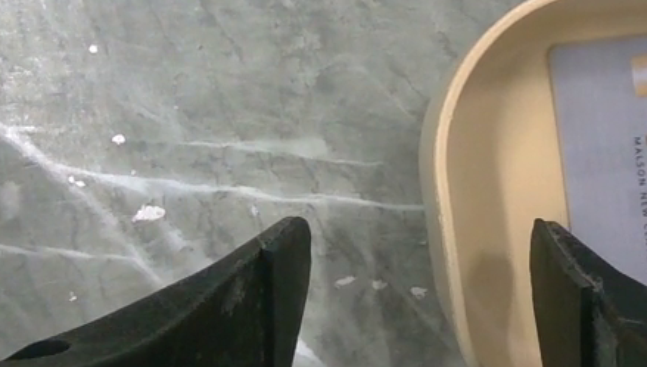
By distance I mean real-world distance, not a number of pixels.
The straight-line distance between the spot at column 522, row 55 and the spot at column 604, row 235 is 2.1 in.
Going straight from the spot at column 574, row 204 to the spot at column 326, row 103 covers 2.8 in.
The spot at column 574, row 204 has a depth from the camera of 6.5 in.
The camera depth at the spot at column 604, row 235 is 6.5 in.
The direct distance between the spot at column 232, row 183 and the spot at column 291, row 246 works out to 1.6 in.
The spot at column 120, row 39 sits 6.7 in from the camera.
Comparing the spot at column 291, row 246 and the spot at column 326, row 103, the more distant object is the spot at column 326, row 103.
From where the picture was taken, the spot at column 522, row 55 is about 6.3 in away.
